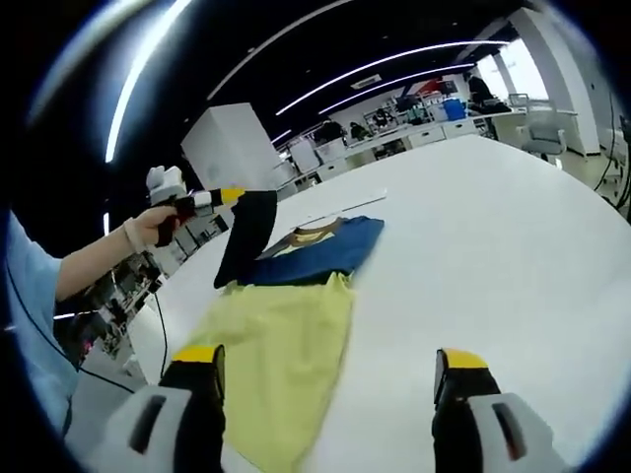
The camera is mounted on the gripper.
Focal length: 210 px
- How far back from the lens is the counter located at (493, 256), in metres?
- 0.171 metres
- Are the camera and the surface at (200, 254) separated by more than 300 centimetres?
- nope
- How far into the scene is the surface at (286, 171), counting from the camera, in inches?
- 102.3 inches
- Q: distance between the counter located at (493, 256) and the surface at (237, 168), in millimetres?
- 3085 millimetres
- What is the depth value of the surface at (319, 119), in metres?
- 5.479 metres
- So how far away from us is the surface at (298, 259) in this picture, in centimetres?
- 38.5 centimetres
